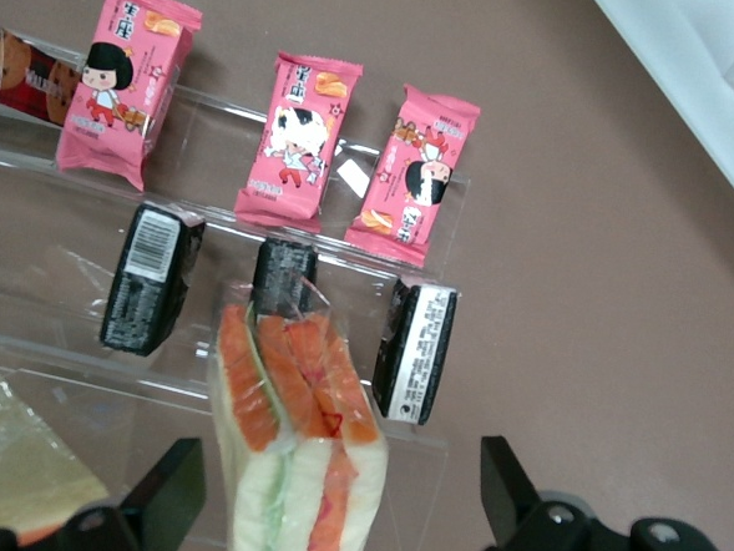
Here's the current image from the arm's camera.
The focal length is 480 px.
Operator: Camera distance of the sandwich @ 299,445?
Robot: ~5.5 in
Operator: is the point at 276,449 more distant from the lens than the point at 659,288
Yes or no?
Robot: no
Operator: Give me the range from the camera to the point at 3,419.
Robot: ~8.1 in
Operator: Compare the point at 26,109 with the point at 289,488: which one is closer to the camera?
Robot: the point at 289,488
